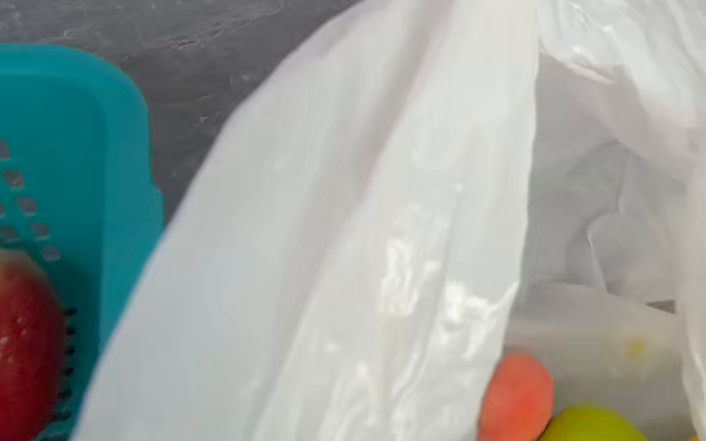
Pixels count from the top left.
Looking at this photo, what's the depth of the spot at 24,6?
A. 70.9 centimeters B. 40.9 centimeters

B.

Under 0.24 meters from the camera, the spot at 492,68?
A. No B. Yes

B.

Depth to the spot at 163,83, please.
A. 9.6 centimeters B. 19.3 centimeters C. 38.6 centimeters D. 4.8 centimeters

C.

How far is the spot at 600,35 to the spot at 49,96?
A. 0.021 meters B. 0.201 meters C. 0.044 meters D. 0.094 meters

B.

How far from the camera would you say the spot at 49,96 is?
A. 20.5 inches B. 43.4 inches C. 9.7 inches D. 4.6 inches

C.

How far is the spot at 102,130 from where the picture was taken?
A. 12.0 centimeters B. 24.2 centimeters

B.

